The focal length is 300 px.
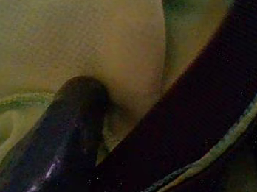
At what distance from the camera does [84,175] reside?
74 millimetres

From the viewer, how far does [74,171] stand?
0.224 feet

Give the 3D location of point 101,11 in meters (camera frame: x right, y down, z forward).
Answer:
(-0.008, -0.025, 0.086)

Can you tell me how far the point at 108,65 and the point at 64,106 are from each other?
0.065 ft

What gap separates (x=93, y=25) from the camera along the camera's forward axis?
0.088 m

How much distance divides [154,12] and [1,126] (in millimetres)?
63

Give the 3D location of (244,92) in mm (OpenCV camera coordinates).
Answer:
(28, -1, 69)

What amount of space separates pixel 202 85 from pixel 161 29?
19 mm

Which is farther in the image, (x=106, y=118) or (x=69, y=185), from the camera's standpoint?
(x=106, y=118)

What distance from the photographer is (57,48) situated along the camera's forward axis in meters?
0.094

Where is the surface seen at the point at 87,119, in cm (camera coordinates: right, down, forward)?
(-1.0, 0.6, 7.6)

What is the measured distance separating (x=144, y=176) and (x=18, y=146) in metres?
0.032

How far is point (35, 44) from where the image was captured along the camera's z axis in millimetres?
95

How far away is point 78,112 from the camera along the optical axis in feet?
0.245

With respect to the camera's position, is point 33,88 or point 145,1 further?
point 33,88

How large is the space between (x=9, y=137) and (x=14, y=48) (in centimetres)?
3.0

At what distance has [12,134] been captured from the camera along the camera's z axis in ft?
0.330

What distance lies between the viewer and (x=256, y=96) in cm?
6.9

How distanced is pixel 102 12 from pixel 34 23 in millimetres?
22

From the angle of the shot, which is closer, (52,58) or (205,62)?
(205,62)

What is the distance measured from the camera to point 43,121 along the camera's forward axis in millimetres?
72
